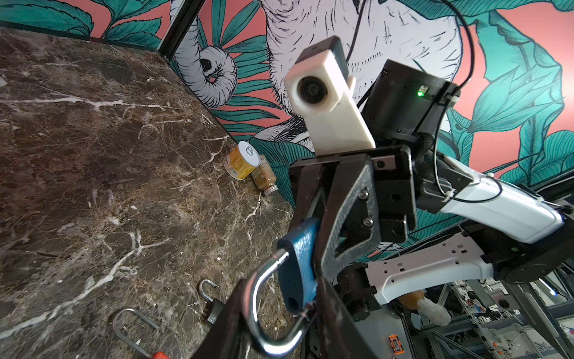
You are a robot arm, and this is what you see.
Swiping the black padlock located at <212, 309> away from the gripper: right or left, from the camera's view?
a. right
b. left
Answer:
b. left
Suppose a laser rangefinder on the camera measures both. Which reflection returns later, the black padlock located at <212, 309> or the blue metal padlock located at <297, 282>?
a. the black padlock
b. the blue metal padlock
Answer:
a. the black padlock
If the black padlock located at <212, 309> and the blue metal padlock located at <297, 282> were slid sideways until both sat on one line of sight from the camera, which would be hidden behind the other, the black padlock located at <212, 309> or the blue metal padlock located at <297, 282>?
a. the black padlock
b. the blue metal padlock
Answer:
a. the black padlock
